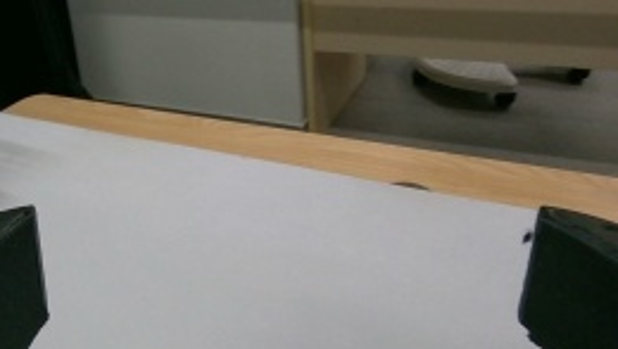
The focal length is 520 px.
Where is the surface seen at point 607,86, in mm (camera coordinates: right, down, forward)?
(1016, -302, 1952)

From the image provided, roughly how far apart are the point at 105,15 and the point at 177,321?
5.413 feet

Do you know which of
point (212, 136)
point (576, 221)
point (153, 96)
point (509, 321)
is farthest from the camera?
point (153, 96)

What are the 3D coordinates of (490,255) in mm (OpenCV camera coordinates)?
(119, 54, 364)

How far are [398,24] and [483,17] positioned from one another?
0.210 metres

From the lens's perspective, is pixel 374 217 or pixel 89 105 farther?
pixel 89 105

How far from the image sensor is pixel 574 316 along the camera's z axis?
9.0cm

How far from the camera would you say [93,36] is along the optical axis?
177.1 centimetres

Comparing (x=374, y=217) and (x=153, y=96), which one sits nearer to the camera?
(x=374, y=217)

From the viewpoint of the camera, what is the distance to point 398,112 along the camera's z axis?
1871 millimetres

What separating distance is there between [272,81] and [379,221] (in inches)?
50.62

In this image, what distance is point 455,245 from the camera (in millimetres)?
372

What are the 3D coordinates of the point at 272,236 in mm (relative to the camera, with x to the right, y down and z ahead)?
(-29, 46, 387)

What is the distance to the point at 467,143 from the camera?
167.5 centimetres

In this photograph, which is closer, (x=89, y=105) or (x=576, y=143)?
(x=89, y=105)

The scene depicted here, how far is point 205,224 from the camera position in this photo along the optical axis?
40.1cm

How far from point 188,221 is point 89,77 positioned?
1.703m

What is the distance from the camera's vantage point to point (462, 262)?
35.8 cm

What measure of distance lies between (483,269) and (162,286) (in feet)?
0.698

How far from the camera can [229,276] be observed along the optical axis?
35.0 cm

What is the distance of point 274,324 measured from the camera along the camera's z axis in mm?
315

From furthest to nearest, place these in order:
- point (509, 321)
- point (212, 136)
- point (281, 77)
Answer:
point (281, 77) → point (212, 136) → point (509, 321)

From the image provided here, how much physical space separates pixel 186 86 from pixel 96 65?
1.280ft
